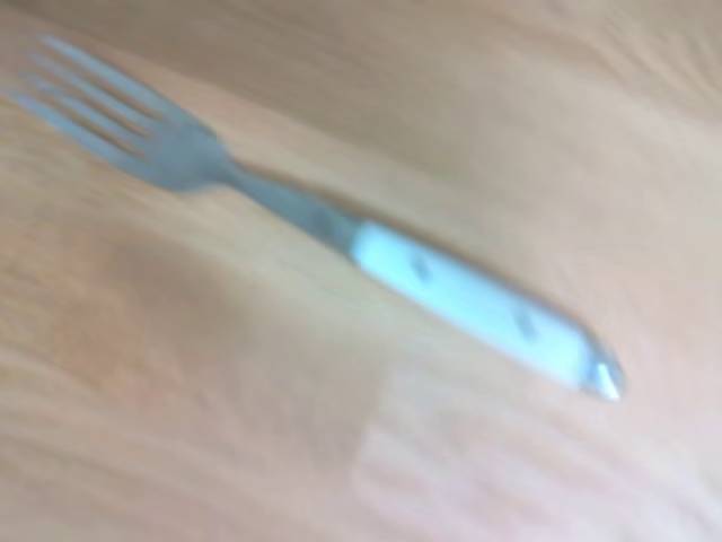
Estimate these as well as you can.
### At what distance from the camera does the spot at pixel (460, 311) appear?
(A) 0.521 meters (B) 0.801 meters (C) 0.221 meters (D) 0.339 meters
C

### Report the depth value at the spot at pixel (504, 206).
(A) 0.479 meters (B) 0.224 meters
B

### So how far away from us is the spot at pixel (196, 522) in this picture?
(A) 0.417 meters (B) 0.218 meters (C) 0.796 meters (D) 1.520 meters
B

